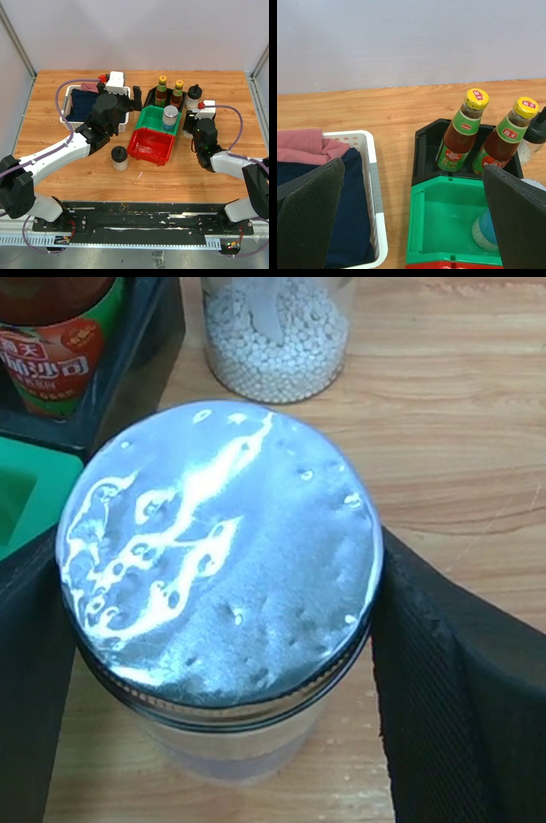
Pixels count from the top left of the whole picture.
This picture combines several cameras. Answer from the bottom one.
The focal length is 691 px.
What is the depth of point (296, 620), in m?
0.111
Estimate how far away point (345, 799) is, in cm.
23.2
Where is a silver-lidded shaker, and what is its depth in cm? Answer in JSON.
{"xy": [214, 527], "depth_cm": 11.8}
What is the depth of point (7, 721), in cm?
10.1
